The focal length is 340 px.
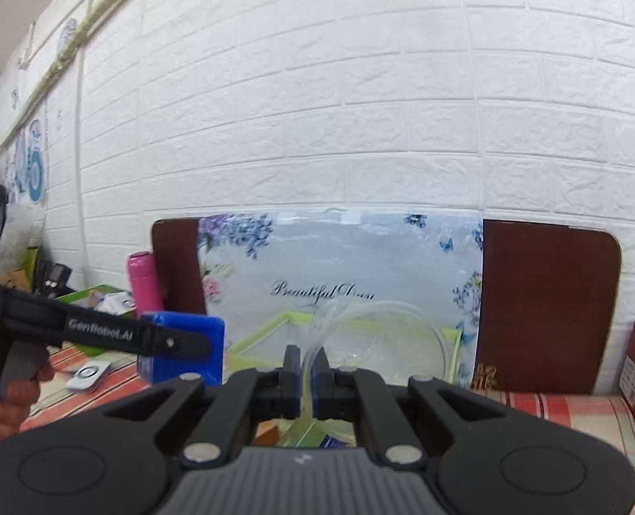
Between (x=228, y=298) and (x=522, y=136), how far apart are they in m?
0.548

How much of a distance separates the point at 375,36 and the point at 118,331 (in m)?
0.505

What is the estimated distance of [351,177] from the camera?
1.645 ft

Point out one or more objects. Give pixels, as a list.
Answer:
- green box (454, 345)
- clear plastic cup (375, 336)

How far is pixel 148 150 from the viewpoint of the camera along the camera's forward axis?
0.678 metres

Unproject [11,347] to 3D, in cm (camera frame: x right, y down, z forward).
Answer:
(-16.5, 4.7, 12.5)

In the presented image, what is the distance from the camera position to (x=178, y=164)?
2.114ft

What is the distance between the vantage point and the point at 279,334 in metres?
0.532

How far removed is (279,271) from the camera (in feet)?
1.821

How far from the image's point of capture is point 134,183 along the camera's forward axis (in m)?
0.718

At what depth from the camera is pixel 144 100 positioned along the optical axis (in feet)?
2.160

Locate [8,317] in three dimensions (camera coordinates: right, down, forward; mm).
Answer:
(-150, 28, 114)

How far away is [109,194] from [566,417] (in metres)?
1.049

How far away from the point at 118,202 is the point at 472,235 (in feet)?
2.598

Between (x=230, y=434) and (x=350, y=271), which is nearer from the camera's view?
(x=230, y=434)

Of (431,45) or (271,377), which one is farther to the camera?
(431,45)

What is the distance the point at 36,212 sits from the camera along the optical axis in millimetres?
1038

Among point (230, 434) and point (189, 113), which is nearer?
point (230, 434)
